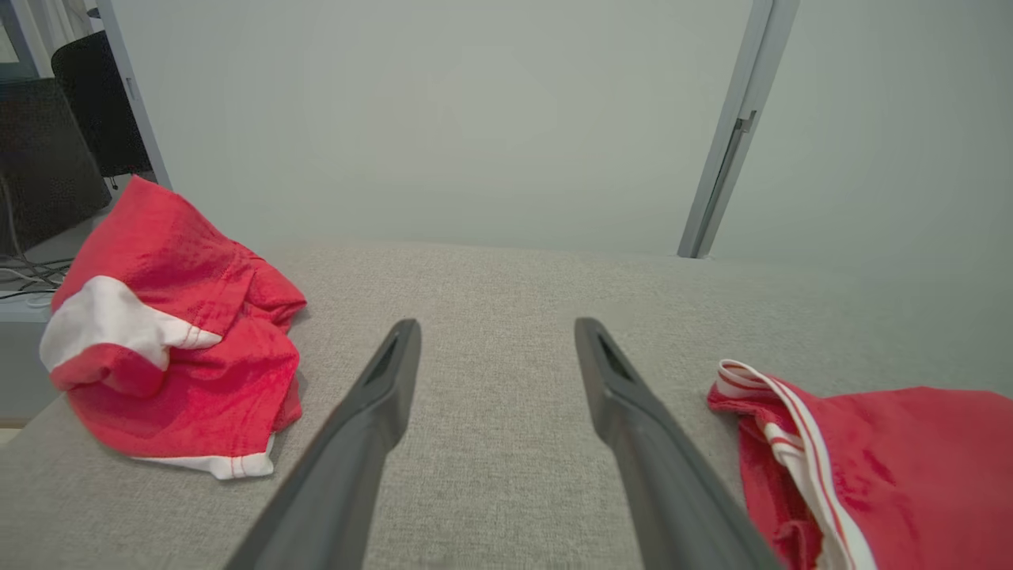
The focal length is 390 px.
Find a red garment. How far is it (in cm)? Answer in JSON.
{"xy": [170, 355], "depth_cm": 20.8}
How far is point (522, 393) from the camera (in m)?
0.243
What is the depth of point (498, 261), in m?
0.418
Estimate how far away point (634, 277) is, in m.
0.388
